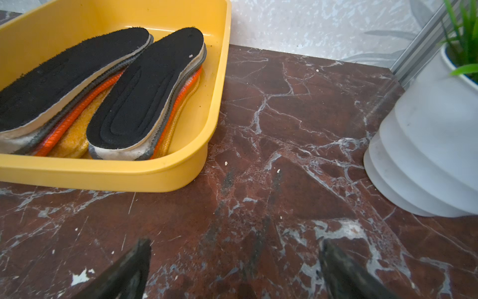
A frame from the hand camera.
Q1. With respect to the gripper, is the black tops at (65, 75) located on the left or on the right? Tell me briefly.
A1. Hmm, left.

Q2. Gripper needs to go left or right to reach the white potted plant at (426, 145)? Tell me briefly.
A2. Going by the photo, right.

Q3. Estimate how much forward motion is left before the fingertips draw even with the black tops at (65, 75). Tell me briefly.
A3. Approximately 0.147 metres.

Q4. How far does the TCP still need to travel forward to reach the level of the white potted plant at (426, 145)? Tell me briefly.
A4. 0.061 metres.

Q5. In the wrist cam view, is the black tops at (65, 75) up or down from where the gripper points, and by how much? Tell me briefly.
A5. You need 0.074 metres up.

